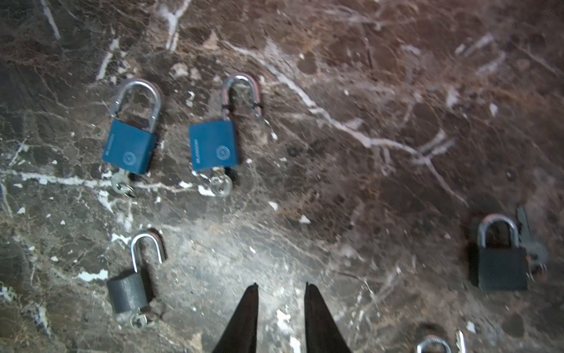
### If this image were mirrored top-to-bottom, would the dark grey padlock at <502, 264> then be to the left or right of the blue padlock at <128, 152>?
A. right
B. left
A. right

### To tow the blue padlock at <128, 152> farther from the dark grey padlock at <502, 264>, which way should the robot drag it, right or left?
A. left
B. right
A. left

